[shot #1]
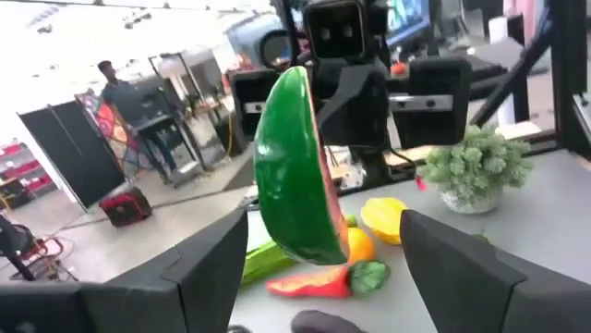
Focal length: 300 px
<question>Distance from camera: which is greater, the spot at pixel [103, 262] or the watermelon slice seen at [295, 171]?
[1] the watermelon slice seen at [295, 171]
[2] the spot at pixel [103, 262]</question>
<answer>2</answer>
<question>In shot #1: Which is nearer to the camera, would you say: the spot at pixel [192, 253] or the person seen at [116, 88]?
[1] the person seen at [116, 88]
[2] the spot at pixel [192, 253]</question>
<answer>2</answer>
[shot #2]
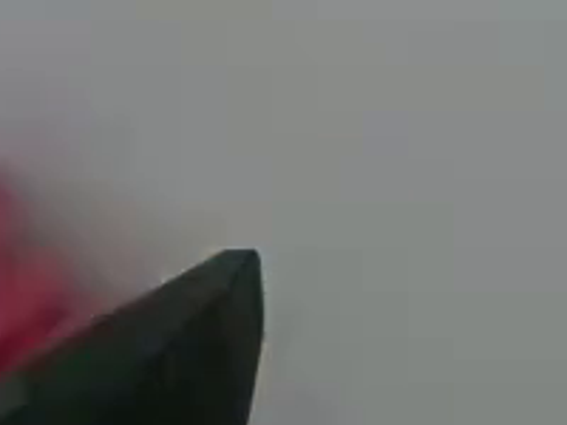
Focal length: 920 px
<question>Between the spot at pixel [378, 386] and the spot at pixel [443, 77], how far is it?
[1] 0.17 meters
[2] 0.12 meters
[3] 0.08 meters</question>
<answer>3</answer>
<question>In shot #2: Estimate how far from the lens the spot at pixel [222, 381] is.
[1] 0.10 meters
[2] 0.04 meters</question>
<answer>1</answer>
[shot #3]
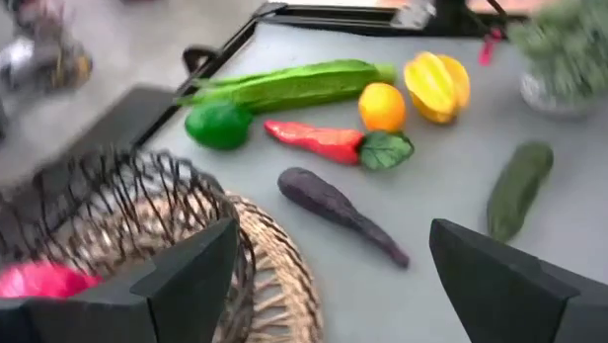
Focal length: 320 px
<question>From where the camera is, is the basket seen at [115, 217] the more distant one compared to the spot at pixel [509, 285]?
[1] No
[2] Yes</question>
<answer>2</answer>
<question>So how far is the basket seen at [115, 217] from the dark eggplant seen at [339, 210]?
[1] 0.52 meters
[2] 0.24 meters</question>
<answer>2</answer>
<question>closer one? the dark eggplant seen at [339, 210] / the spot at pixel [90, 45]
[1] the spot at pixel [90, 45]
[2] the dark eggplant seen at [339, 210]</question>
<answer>2</answer>
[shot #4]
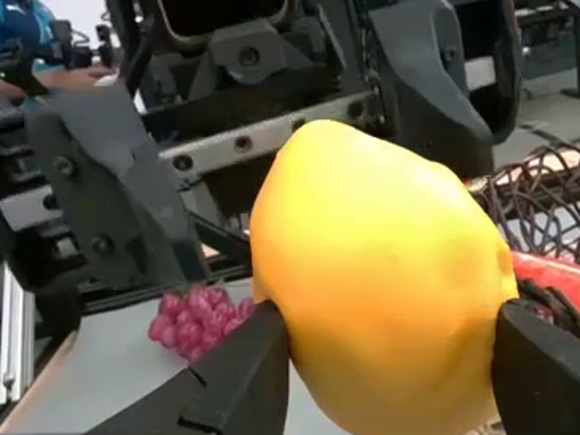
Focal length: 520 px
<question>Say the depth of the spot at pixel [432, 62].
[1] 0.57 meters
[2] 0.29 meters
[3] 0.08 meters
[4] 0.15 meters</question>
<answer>4</answer>
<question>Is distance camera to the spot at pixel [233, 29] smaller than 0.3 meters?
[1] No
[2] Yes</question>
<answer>2</answer>
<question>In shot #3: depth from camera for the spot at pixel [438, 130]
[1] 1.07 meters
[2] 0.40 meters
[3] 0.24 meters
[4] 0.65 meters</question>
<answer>2</answer>
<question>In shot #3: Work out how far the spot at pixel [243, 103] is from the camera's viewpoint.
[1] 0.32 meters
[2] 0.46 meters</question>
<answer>2</answer>
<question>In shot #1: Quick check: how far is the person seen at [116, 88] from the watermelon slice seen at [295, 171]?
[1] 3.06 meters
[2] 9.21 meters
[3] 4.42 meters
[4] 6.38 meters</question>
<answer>3</answer>
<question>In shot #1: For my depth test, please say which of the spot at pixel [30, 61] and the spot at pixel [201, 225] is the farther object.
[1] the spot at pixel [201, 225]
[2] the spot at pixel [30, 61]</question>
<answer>2</answer>
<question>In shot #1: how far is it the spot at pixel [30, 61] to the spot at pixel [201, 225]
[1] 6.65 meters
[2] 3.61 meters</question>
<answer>2</answer>
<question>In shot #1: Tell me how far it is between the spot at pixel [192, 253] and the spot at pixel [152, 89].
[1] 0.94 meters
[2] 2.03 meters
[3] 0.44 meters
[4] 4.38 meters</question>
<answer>4</answer>
